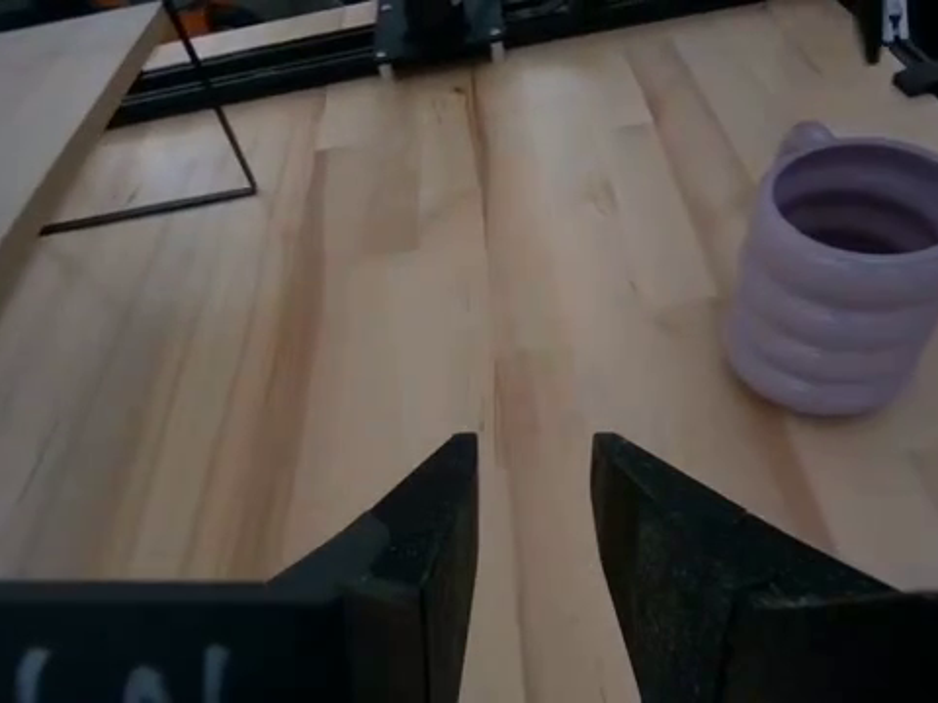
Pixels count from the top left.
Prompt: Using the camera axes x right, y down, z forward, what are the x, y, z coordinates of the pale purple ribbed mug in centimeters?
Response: (17.1, -5.5, 28.2)

